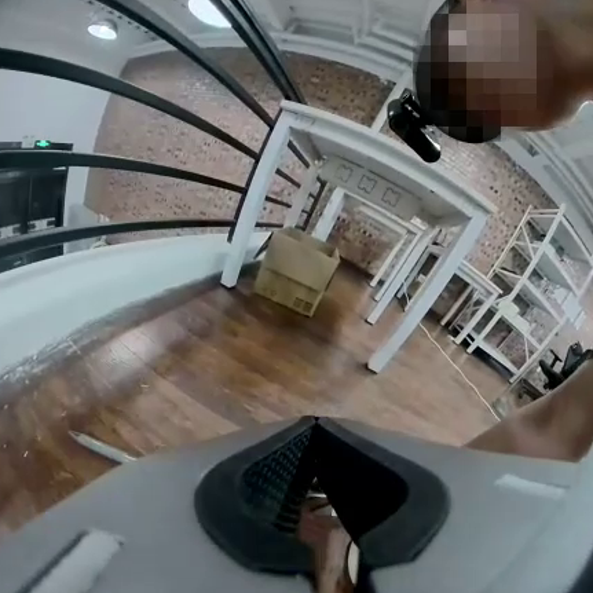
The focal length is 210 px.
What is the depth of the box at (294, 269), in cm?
86.7
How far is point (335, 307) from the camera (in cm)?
120.4
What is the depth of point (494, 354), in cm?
184.4
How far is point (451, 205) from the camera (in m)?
0.535
